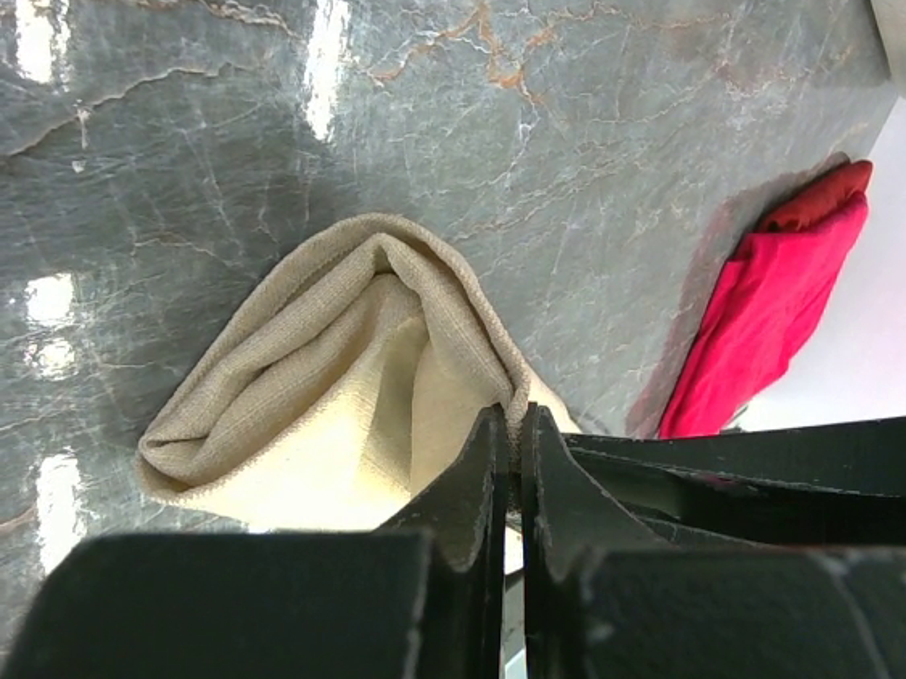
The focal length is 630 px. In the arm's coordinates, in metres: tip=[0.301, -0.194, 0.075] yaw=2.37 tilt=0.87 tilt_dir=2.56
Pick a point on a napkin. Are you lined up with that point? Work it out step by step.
Napkin: pixel (290, 385)
Going straight down, the gripper lands at: (458, 378)
Offset right in the image ~ -0.028 m
Offset up in the image ~ -0.004 m
Image right, in the arm's axes = (cos(yaw), sin(yaw)) = (cos(2.37), sin(2.37)) = (-0.717, 0.697)
Image up, in the arm's axes = (-sin(yaw), cos(yaw)) = (-0.697, -0.717)
Move = offset right * image right + offset up * image up = -0.028 * (-0.717, 0.697) + (-0.004) * (-0.697, -0.717) = (0.023, -0.017) m
Target = tip + move = (0.301, -0.194) + (0.023, -0.017) = (0.324, -0.211) m
Length of the move = sqrt(0.023**2 + (-0.017)**2) = 0.029 m
Lined up (within 0.02 m)? 0.029 >= 0.02, so no
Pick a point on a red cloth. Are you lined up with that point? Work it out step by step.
Red cloth: pixel (773, 296)
Going straight down, the gripper lands at: (458, 378)
Offset right in the image ~ 0.340 m
Offset up in the image ~ -0.189 m (as if seen from straight overhead; perspective puts the point's pixel above the landing spot)
Image right, in the arm's axes = (cos(yaw), sin(yaw)) = (cos(2.37), sin(2.37)) = (-0.717, 0.697)
Image up, in the arm's axes = (-sin(yaw), cos(yaw)) = (-0.697, -0.717)
Move = offset right * image right + offset up * image up = 0.340 * (-0.717, 0.697) + (-0.189) * (-0.697, -0.717) = (-0.112, 0.372) m
Target = tip + move = (0.301, -0.194) + (-0.112, 0.372) = (0.189, 0.178) m
Length of the move = sqrt((-0.112)**2 + 0.372**2) = 0.388 m
Lined up (within 0.02 m)? 0.388 >= 0.02, so no
